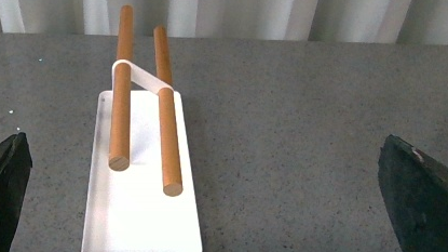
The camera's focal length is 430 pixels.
- How far is it, along the gripper's heading, from the fingertips to the wooden rod at (172, 171)? In inches, please.
- 6.3 in
- how much sideways and how much vertical for the gripper to target the wooden rod at (172, 171)
In inches, please.
- 0.0 in to the left, then 6.3 in down
